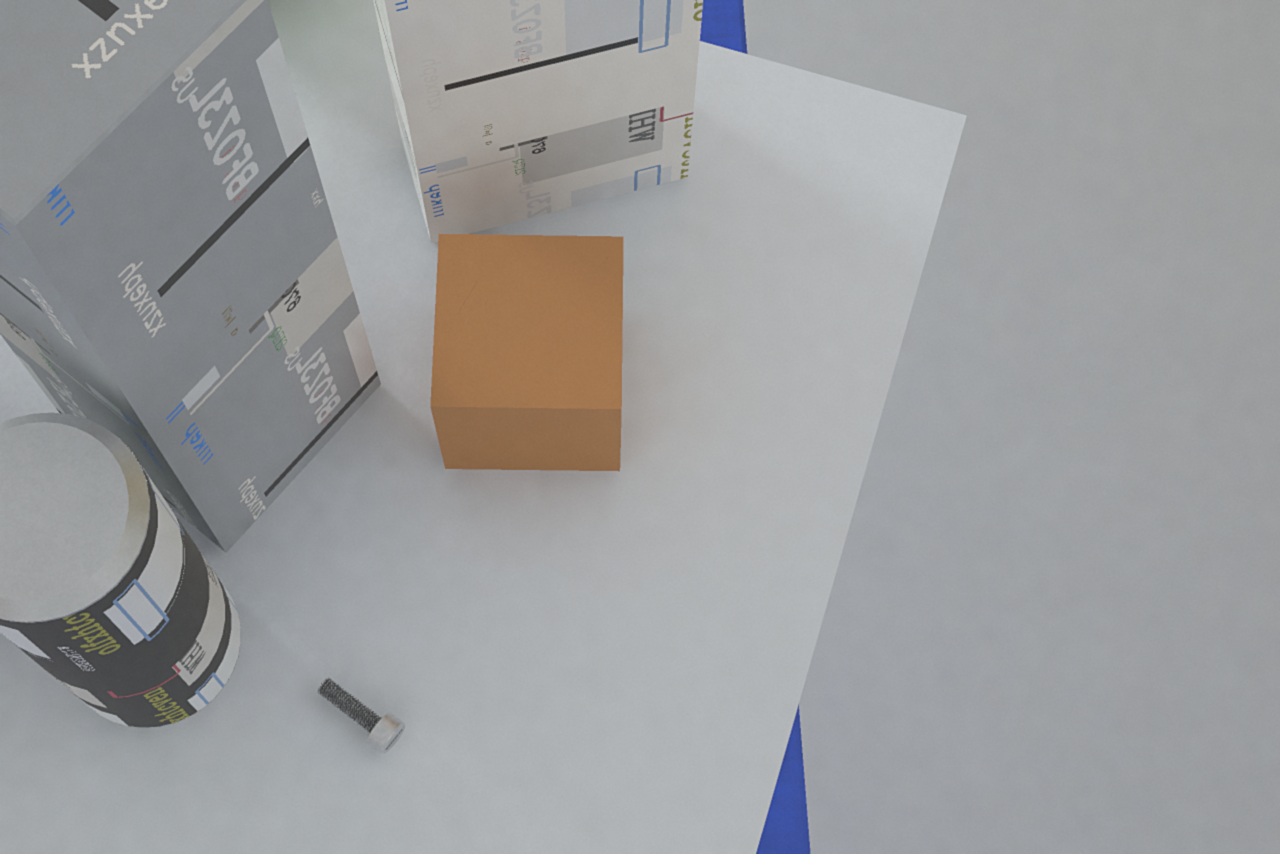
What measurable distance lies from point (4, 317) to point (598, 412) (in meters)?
0.166

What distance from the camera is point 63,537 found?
0.459 m

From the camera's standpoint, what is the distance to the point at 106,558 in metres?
0.457

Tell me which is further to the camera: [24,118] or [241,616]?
[241,616]

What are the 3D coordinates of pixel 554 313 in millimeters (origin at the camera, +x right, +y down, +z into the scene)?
(-25, -33, 567)

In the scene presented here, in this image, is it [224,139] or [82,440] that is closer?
[224,139]

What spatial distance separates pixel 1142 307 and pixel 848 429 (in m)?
0.894

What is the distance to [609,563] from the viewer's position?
598 mm

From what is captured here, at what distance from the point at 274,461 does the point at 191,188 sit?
0.533 feet

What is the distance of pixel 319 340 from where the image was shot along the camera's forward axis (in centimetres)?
55.1

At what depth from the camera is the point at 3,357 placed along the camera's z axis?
618 mm

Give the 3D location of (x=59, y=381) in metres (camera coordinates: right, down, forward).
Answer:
(-0.162, -0.013, 0.538)

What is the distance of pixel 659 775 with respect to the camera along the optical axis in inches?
22.66

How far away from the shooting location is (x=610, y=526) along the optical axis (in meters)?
0.602

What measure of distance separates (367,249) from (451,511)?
0.095 meters

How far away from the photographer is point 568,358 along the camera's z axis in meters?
0.562

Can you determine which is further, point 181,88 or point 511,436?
point 511,436
